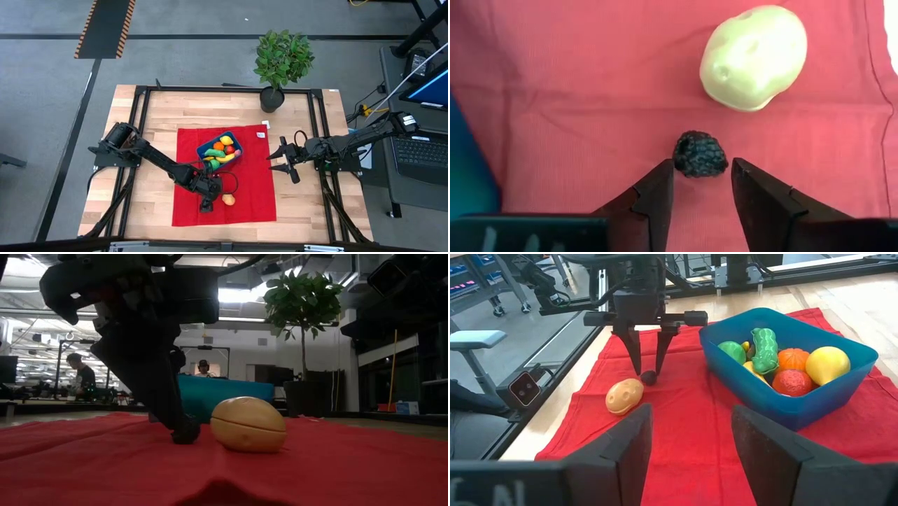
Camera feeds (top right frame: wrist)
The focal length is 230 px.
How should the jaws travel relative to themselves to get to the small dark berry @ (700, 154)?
Right 0.1 cm, up 0.9 cm and back 0.3 cm.
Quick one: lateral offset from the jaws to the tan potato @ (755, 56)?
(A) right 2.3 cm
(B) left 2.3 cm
A
